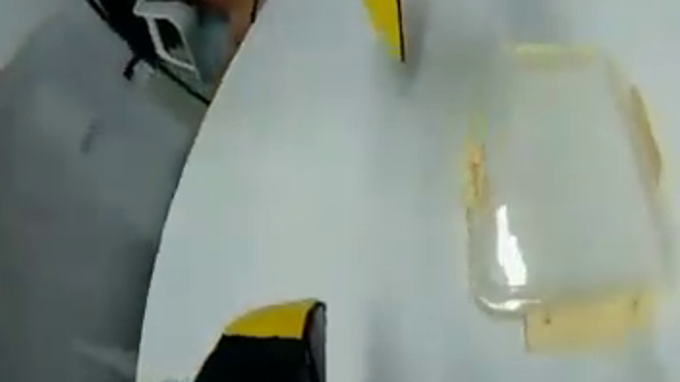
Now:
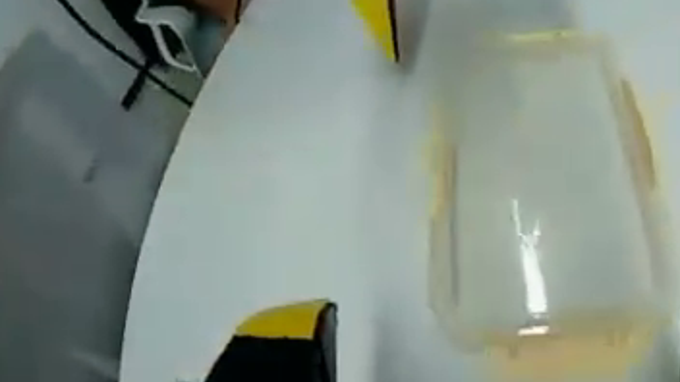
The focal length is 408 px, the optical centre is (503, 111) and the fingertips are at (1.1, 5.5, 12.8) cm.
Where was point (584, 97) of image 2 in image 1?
[592, 103]
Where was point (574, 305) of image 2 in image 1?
[590, 281]
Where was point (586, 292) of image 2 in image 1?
[599, 271]
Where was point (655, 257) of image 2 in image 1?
[662, 242]
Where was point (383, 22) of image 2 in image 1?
[392, 23]
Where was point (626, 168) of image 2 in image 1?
[634, 166]
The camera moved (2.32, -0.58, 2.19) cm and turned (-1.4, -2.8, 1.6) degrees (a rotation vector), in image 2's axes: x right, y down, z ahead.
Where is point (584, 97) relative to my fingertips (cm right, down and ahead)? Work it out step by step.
In image 1: (592, 103)
Lens distortion: small
With the camera's turn undone = (592, 103) rotated by (1.4, 2.8, -1.6) degrees = (613, 90)
Disparity in x = 613 − 584 = 29 px
Pixels from centre = 613 − 503 = 110 px
Depth = (focal length × move right − pixels from centre × move ahead) ÷ disparity = (408 × 2.32 − 110 × 2.19) ÷ 29 = (946.56 − 240.9) ÷ 29 = 705.66 ÷ 29 = 24.3 cm
Right of the camera = (x − centre x) × depth ÷ focal length = (584 − 503) × 24.3 ÷ 408 = 4.8 cm
Down from the camera = (y − centre y) × depth ÷ focal length = (97 − 111) × 24.3 ÷ 408 = -0.8 cm
Offset = (right, down, depth) − fingertips = (4.8, -0.8, 24.3) − (1.1, 5.5, 12.8) = (3.7, -6.3, 11.5) cm
Between the fingers? no
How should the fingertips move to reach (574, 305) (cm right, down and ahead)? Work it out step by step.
In image 1: (590, 281)
Lens distortion: large, but it has little effect on this depth
With the camera's turn undone = (590, 281) rotated by (1.4, 2.8, -1.6) degrees = (615, 269)
Disparity in x = 615 − 574 = 41 px
Pixels from centre = 615 − 503 = 112 px
Depth = (focal length × move right − pixels from centre × move ahead) ÷ disparity = (408 × 2.32 − 112 × 2.19) ÷ 41 = (946.56 − 245.28) ÷ 41 = 701.28 ÷ 41 = 17.1 cm
Right of the camera ≈ 3.3 cm
Down from the camera ≈ 9.0 cm
Offset = (right, down, depth) − fingertips = (3.3, 9.0, 17.1) − (1.1, 5.5, 12.8) = (2.2, 3.5, 4.3) cm
Between the fingers? no
